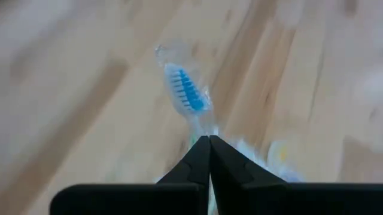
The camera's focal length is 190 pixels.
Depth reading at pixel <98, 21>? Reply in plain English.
The distance from the camera to pixel <98, 21> is 0.262 m.
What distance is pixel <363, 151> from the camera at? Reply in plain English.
The range from the camera to pixel <363, 151> is 0.213 m.
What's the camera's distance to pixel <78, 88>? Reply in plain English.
The camera is separated from pixel <78, 88> by 0.218 m.
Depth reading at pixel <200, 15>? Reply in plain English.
Pixel <200, 15> sits 0.283 m from the camera.
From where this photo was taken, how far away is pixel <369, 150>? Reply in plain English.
In this image, the depth of pixel <369, 150> is roughly 0.215 m.
